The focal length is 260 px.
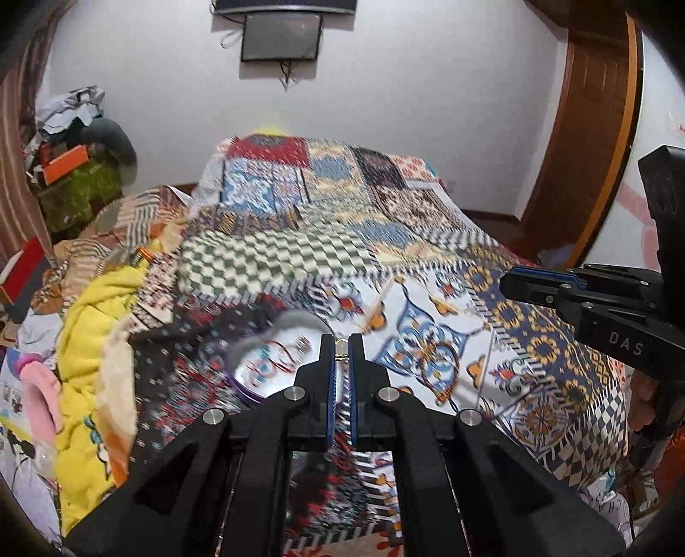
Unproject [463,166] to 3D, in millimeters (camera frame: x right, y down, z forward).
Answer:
(868, -796, 1654)

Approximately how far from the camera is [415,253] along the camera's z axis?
0.37 metres

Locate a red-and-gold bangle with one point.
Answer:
(437, 364)

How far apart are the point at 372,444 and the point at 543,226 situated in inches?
90.20

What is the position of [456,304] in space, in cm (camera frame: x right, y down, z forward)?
(14.1, 3.5, 30.7)

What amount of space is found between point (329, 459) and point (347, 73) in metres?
1.57

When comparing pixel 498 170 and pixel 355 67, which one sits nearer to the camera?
pixel 355 67

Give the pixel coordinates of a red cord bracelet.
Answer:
(274,364)

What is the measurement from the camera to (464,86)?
4.057ft

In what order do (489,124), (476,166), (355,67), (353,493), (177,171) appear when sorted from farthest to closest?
(476,166)
(489,124)
(177,171)
(355,67)
(353,493)

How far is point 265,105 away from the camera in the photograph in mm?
1167

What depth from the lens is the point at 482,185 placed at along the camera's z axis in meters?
1.79

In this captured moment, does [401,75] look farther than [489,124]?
No

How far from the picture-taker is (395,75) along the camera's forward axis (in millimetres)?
1162

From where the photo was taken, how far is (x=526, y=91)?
49.31 inches

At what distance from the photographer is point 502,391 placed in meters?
0.21

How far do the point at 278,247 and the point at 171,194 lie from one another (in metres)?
0.76

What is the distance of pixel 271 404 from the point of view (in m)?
0.07

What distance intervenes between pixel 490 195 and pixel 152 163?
8.135 ft

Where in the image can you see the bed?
(428, 240)

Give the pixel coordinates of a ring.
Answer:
(342, 358)
